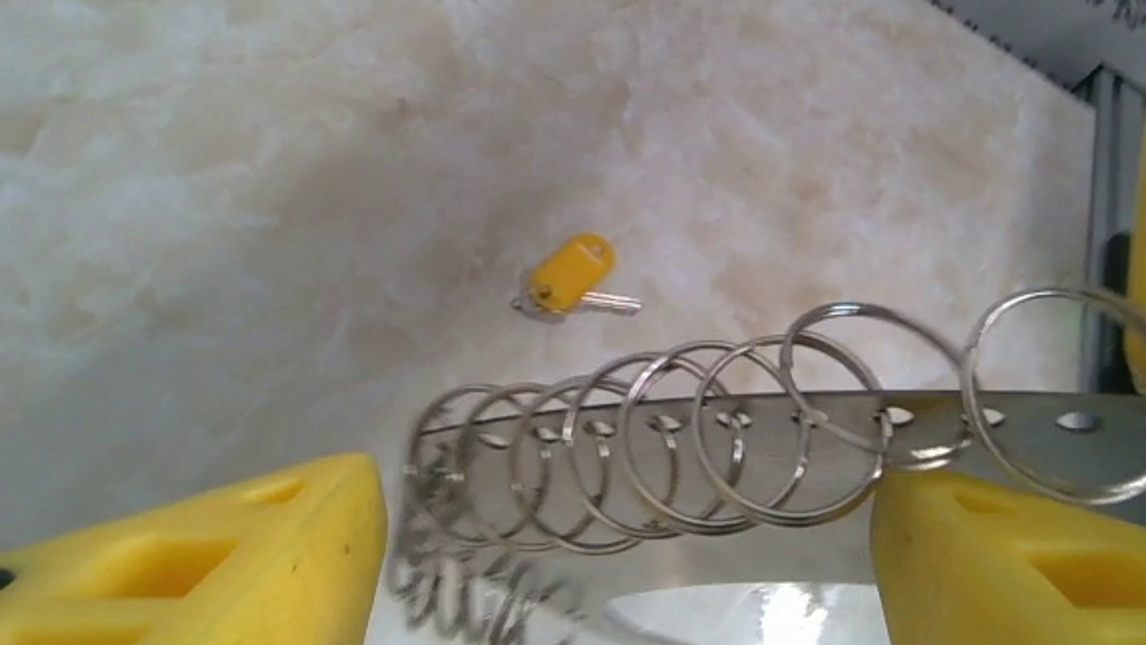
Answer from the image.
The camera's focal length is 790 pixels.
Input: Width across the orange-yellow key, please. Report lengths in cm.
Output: ~2.2 centimetres
